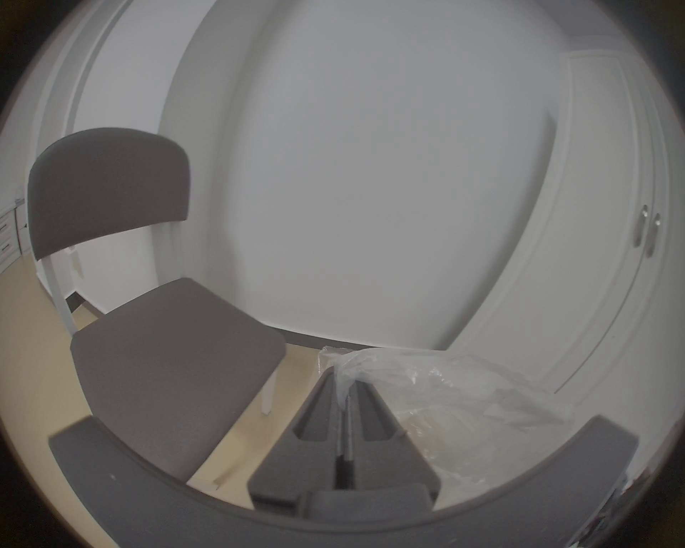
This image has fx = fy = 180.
Find the distance between point column 429, row 293 and the camera. Measure in centimeters. Number only.
Answer: 80.4
Find the distance between point column 404, row 285 and the camera. Measure in centimeters. Number only.
Answer: 77.5
Find the distance between point column 281, row 241 and the camera. Measure in centimeters. Number only.
Answer: 65.0
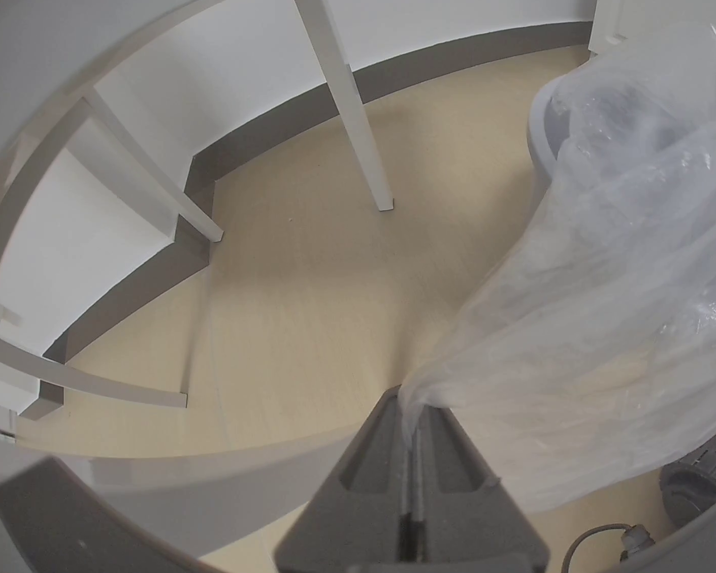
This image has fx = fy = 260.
Find the distance between point column 487, row 223 and the camera. Measure in centimeters. Number only.
Answer: 35.7
Find the distance between point column 259, row 446 and the camera. Measure in centimeters. Number only.
Answer: 34.4
Find the distance between point column 465, row 69 and the camera. Measure in centimeters. Number only.
Answer: 54.6
